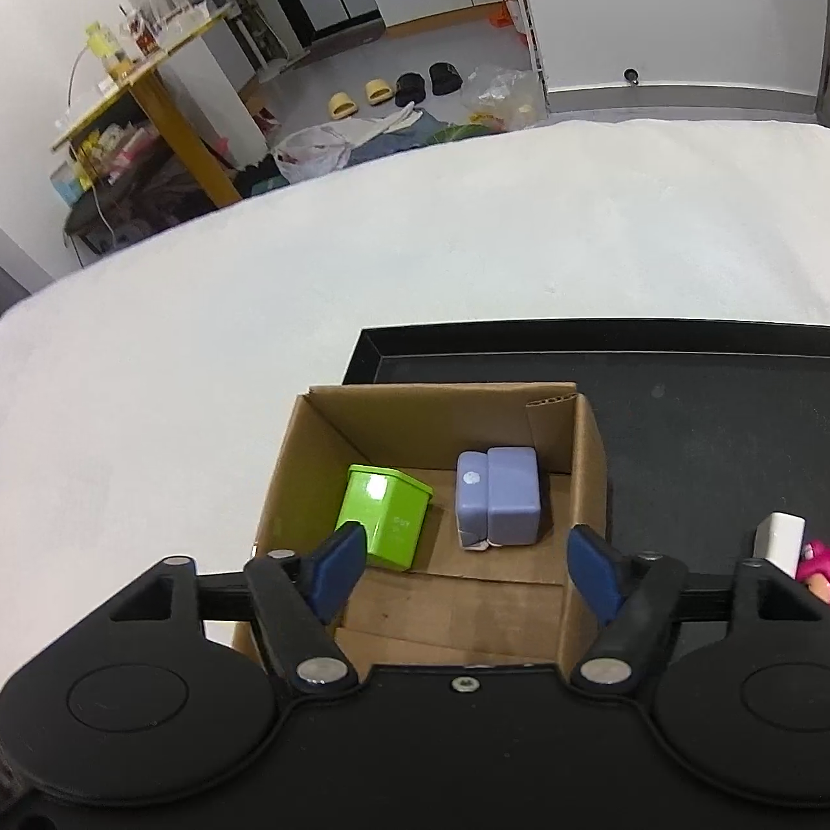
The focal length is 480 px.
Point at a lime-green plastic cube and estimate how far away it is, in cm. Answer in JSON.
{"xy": [383, 516], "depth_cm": 25.0}
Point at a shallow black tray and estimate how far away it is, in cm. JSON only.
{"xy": [774, 402], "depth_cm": 27.2}
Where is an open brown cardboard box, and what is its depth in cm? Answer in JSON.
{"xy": [587, 468], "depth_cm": 20.0}
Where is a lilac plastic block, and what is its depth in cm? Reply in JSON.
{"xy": [501, 503], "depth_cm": 24.0}
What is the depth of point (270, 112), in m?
1.71
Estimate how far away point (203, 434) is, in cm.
39.1
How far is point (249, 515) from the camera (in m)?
0.34
